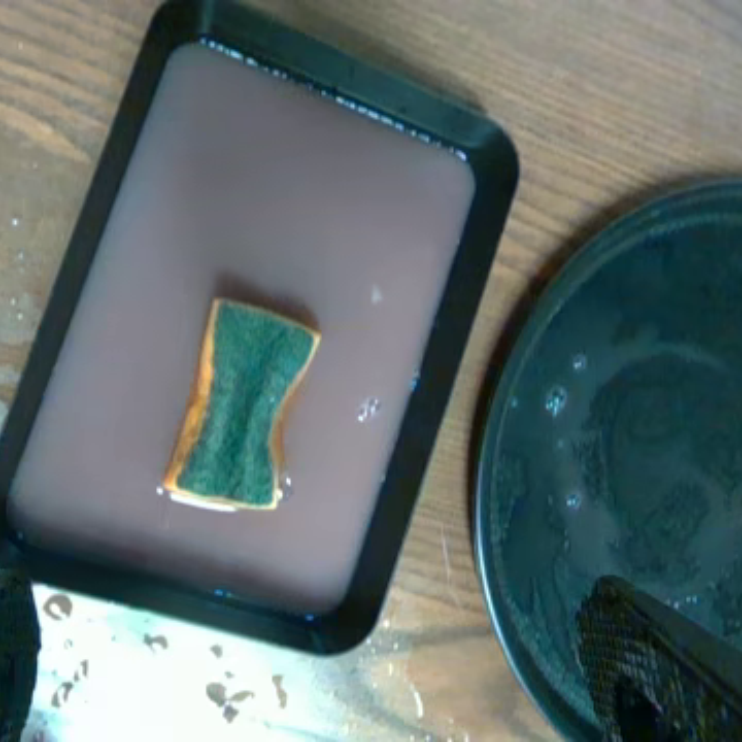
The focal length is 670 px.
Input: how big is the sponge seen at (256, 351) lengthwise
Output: roughly 0.096 m
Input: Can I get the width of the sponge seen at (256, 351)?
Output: roughly 0.046 m
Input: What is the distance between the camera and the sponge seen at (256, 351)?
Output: roughly 0.318 m
